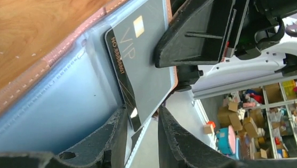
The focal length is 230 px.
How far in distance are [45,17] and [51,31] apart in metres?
0.024

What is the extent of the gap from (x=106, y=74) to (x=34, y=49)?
266 millimetres

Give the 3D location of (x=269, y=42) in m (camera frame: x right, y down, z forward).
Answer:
(0.171, -0.059, 0.327)

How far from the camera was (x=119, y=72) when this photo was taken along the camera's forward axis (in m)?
0.128

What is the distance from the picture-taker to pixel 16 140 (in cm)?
8.5

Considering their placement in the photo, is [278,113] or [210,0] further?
[278,113]

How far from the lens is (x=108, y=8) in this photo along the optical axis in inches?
4.46

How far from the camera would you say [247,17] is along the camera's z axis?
288 mm

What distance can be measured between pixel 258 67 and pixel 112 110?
0.451m

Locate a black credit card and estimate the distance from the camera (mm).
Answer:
(141, 64), 145 mm

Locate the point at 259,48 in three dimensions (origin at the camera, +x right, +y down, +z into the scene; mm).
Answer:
(156, -50, 325)

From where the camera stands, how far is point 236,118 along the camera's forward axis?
403.1cm

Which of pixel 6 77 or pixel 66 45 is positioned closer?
pixel 66 45

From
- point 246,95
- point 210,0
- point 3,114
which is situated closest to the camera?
point 3,114

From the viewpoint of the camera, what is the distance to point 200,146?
0.277 ft

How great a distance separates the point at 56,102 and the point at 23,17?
0.977 ft

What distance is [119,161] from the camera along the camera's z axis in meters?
0.096

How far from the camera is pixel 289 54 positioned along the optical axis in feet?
1.557
